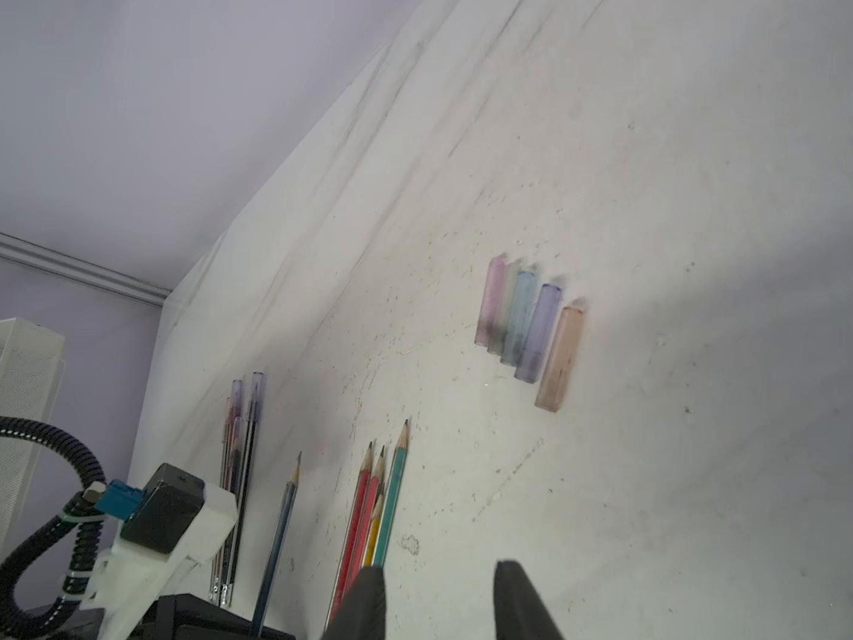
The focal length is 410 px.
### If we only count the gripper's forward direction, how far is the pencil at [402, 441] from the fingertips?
~14.0 centimeters

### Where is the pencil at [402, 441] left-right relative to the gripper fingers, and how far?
2.1 centimeters left

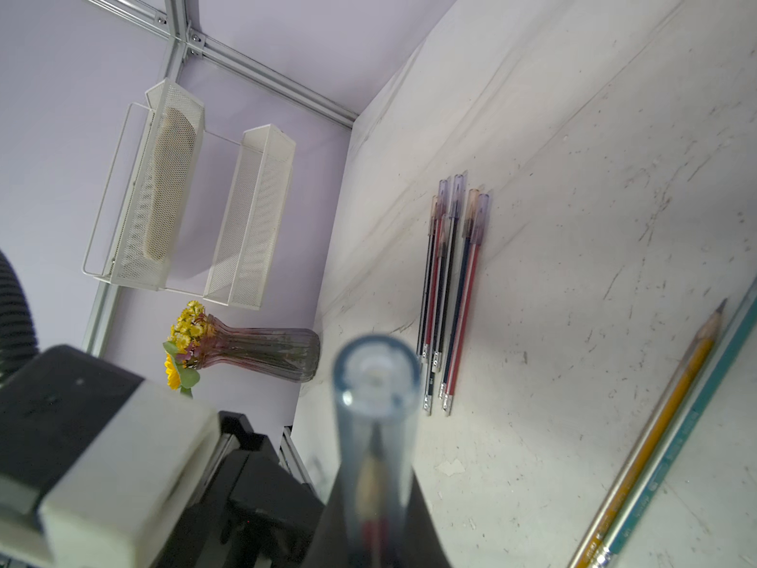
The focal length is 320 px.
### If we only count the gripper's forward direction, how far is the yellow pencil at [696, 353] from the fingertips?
~6.4 centimeters

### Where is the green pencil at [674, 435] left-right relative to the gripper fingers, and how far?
14.7 centimeters right

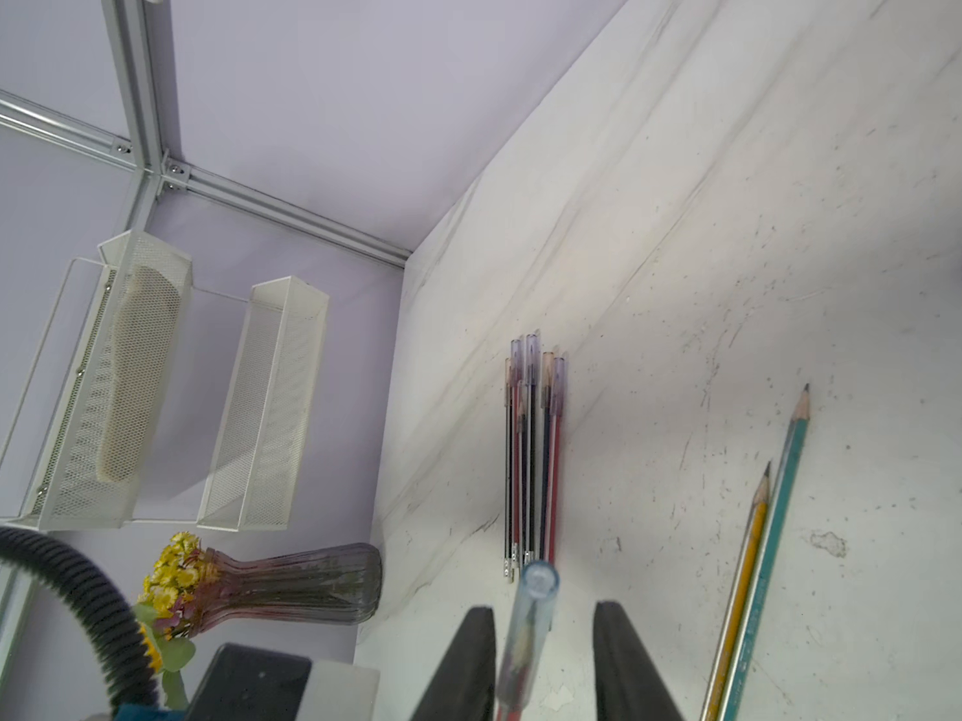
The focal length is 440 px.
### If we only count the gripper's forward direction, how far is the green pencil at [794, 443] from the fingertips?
~11.1 centimeters

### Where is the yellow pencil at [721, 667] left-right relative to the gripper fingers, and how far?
9.0 centimeters right

